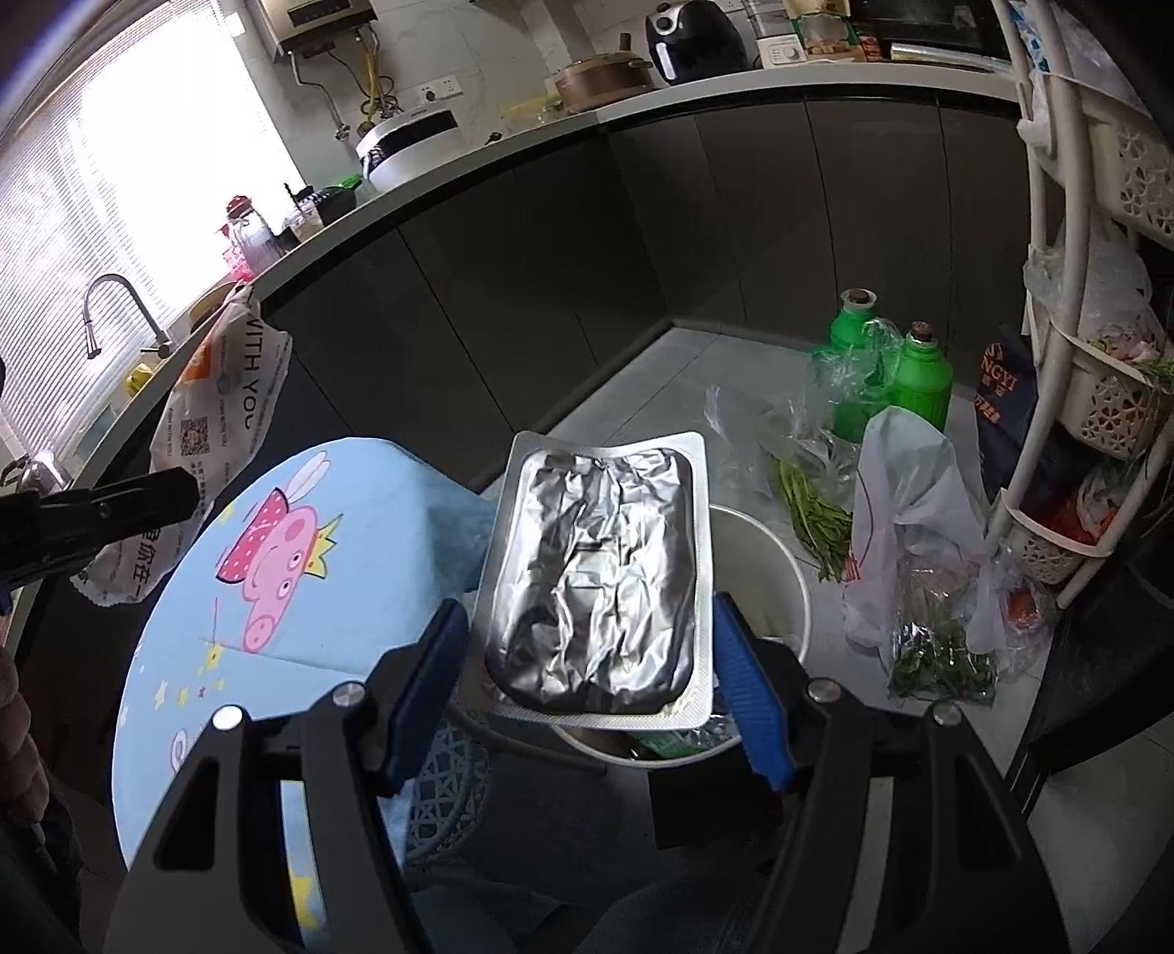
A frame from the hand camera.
toward the silver foil pouch, the camera-relative depth direction for the white trash bin at column 797, row 588: closer
If the silver foil pouch were picked up and set down at the white trash bin at column 797, row 588, it would have traveled across the image to the right.
